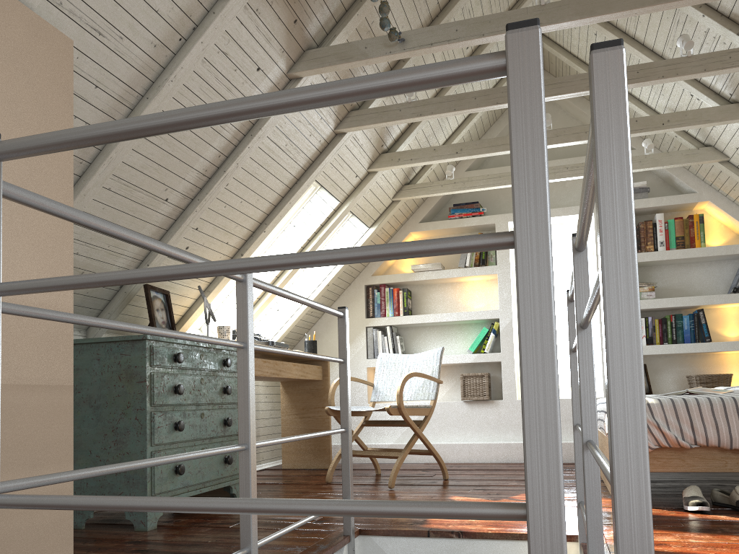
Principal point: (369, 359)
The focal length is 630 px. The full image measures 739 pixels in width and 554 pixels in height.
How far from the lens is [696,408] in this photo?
8.56ft

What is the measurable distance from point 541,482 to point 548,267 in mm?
191

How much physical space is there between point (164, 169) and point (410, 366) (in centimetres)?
195

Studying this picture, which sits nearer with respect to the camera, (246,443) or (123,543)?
(246,443)

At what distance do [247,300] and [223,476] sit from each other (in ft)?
5.37

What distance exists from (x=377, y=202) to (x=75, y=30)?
2.59 metres

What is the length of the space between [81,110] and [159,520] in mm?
1608

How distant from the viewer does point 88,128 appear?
0.72 metres

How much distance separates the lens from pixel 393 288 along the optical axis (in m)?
5.03

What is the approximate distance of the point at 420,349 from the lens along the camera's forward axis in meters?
5.07

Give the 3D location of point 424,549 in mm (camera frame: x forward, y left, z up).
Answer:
(2314, -201, -693)

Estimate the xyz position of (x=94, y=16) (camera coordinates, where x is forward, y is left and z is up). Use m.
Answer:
(1.90, 0.82, 1.03)

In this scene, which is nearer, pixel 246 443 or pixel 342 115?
pixel 246 443

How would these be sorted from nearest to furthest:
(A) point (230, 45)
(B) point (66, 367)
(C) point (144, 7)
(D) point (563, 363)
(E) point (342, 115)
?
(B) point (66, 367) → (C) point (144, 7) → (A) point (230, 45) → (E) point (342, 115) → (D) point (563, 363)

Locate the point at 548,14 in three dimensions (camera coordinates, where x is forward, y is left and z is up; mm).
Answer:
(2401, -679, 1305)

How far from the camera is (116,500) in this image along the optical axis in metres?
0.69

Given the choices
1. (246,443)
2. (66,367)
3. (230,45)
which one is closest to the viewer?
(246,443)

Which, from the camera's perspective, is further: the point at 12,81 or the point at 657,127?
the point at 657,127

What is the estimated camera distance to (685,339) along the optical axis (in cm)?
437

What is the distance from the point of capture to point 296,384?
15.1ft

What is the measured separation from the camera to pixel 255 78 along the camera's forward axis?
8.49ft

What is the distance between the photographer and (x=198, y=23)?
7.18 feet

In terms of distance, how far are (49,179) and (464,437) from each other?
3558 mm
